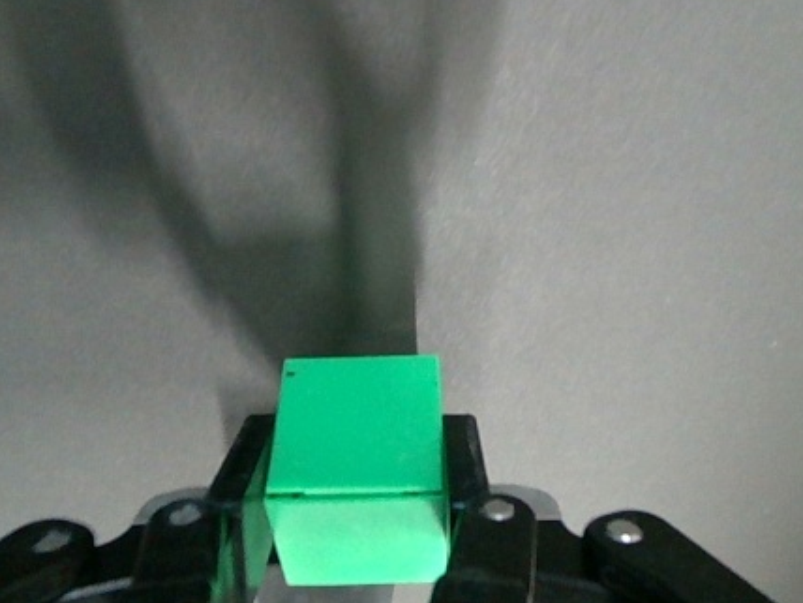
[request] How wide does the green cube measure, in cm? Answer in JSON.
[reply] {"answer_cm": 3.3}
